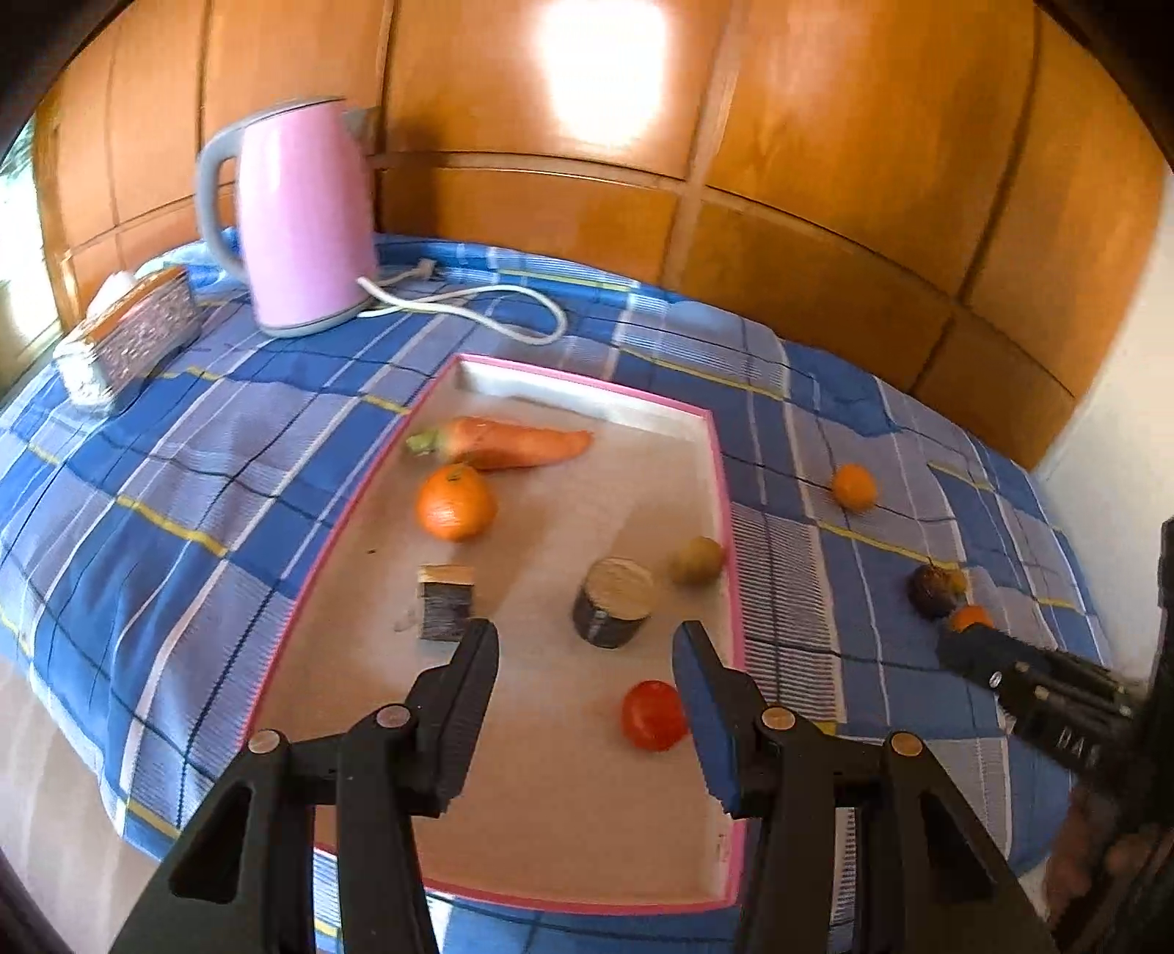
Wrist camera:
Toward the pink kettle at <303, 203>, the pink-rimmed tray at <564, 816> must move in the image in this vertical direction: up.
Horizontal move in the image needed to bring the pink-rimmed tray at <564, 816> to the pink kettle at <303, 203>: left.
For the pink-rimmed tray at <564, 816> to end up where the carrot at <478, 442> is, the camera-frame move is 5.0 cm left, 15.7 cm up and 9.6 cm forward.
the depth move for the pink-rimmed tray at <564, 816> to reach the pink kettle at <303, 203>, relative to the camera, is farther
